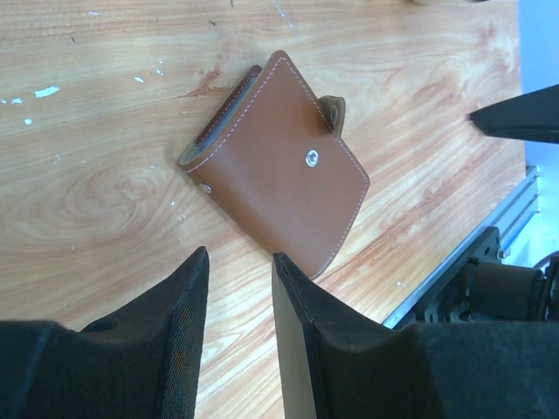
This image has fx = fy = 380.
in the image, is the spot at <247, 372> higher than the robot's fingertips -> No.
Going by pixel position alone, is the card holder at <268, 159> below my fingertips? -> No.
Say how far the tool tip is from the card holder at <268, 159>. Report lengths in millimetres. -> 57mm.
